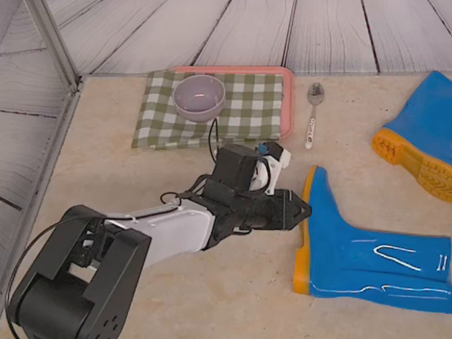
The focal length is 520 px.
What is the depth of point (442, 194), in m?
0.995
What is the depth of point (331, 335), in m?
0.854
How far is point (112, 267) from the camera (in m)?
0.489
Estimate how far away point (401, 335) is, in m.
0.852
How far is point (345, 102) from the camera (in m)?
1.184
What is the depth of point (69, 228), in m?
0.513
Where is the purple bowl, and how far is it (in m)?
(195, 98), 1.140 m
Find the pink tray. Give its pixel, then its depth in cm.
(287, 73), 122.9 cm
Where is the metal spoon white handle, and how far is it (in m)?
(315, 93), 1.182 m
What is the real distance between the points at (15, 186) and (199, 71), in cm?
45.6
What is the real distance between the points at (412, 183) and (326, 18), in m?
0.405
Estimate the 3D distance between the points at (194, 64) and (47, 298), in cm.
82.0
